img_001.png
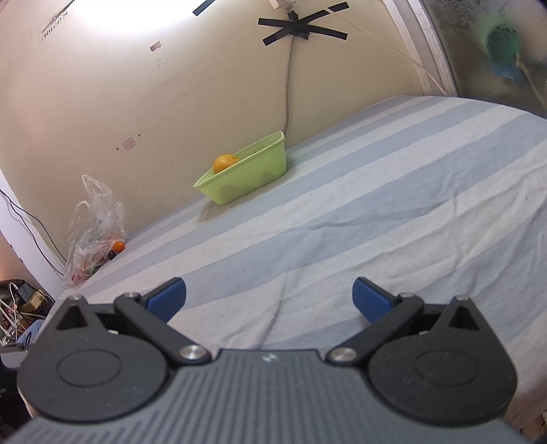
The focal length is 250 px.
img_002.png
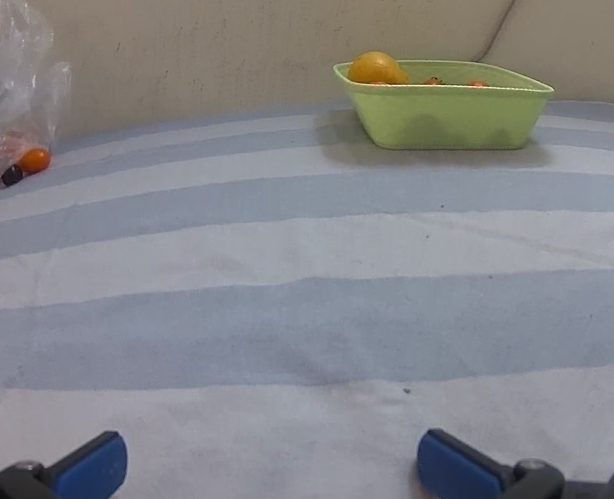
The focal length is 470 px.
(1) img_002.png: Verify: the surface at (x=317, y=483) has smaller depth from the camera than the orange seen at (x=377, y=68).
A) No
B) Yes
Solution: B
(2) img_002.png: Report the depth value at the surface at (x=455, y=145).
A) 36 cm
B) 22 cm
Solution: A
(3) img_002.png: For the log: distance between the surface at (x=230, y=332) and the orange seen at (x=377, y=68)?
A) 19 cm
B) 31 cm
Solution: B
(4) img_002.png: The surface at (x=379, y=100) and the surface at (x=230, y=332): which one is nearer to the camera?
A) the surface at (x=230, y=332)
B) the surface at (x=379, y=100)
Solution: A
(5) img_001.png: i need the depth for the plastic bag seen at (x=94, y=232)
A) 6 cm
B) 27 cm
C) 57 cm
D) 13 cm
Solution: C
